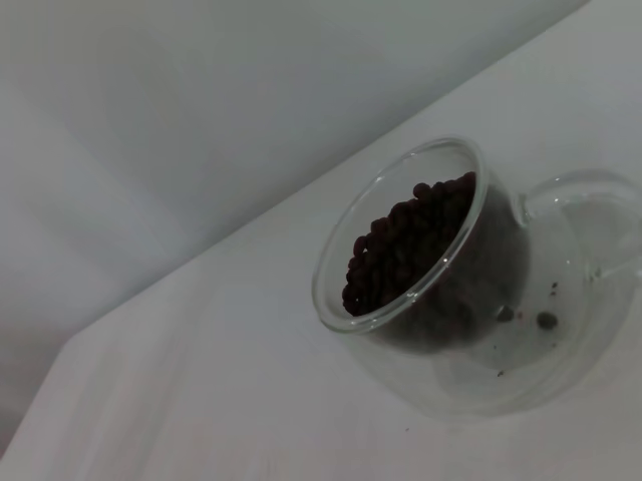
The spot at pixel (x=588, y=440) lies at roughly 8.1 inches from the camera.
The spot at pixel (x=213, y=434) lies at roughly 15.8 inches from the camera.
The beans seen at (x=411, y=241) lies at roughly 9.4 inches from the camera.
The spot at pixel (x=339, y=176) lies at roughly 19.0 inches from the camera.
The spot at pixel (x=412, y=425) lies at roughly 10.6 inches from the camera.
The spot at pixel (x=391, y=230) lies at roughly 9.7 inches from the camera.
